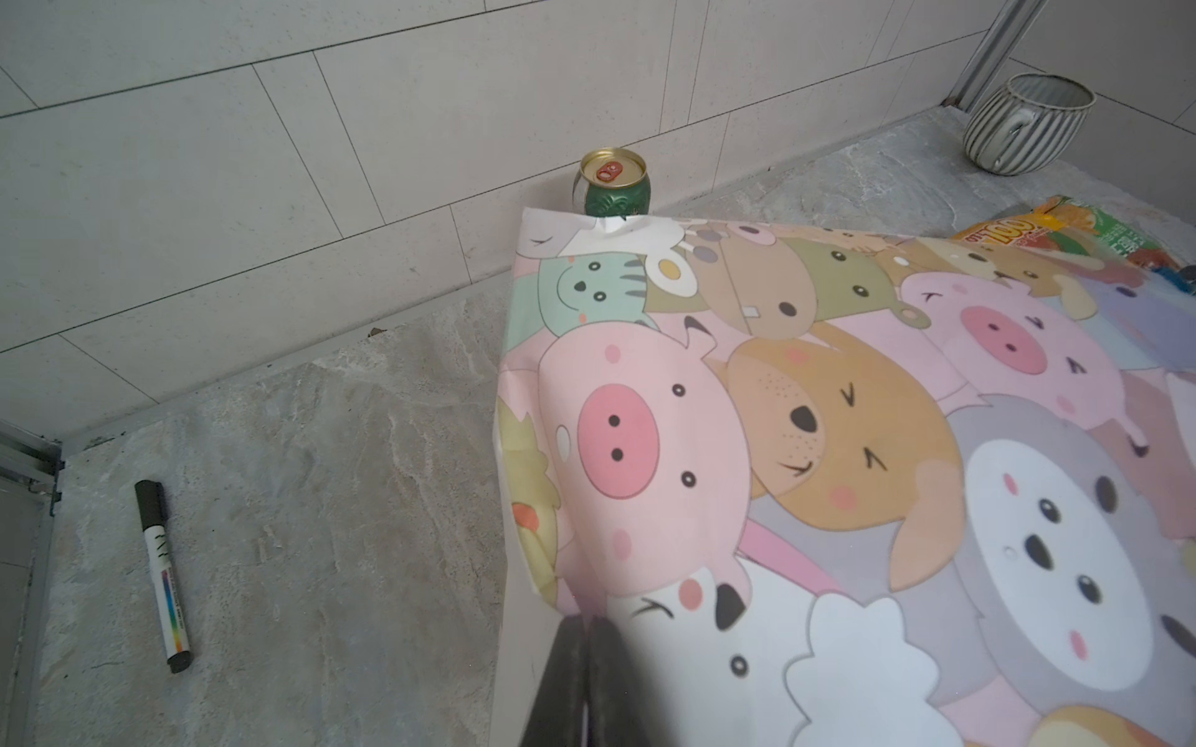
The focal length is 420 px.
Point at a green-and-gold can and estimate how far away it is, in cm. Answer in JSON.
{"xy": [612, 188], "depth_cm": 32.5}
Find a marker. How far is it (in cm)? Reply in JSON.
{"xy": [151, 504], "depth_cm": 30.9}
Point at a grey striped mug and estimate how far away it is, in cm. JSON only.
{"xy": [1028, 120], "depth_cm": 46.5}
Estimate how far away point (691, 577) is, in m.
0.087
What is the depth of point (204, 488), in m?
0.324
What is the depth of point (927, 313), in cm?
13.7
